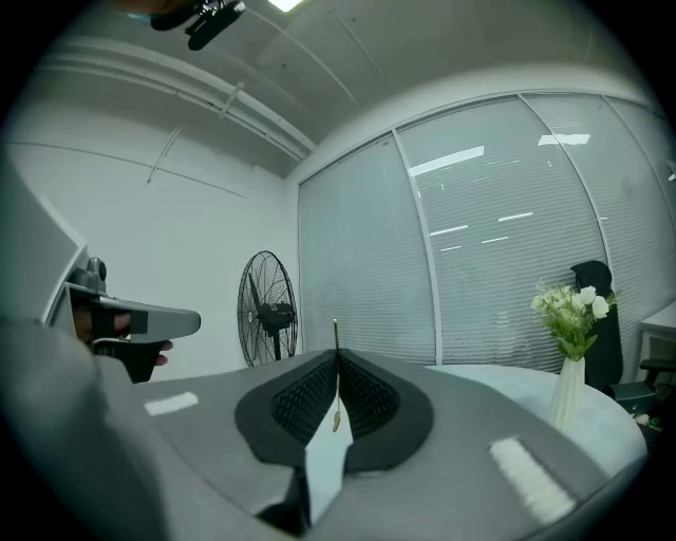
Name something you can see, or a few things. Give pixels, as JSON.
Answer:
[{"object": "spoon", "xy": [335, 336]}]

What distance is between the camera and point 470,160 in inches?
26.15

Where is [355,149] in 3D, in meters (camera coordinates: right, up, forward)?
(0.154, 1.052, 1.181)

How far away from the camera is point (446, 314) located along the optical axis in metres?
0.718

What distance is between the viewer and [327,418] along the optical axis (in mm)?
398

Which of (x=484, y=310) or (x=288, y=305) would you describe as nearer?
(x=484, y=310)

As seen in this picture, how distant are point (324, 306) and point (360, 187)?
0.960 meters

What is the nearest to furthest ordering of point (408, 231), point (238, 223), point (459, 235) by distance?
point (459, 235), point (408, 231), point (238, 223)

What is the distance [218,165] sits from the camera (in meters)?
1.188

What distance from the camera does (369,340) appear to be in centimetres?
97.2

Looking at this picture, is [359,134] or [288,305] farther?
[359,134]

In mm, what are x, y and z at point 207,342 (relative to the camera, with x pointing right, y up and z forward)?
(-981, -539, 954)

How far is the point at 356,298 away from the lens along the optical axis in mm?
1062

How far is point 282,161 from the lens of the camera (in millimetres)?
1847

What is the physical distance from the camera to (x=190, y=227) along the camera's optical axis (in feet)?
3.228

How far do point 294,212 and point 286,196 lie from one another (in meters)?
0.333

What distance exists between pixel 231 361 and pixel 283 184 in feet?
6.444

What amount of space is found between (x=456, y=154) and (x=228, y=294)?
190.5 centimetres
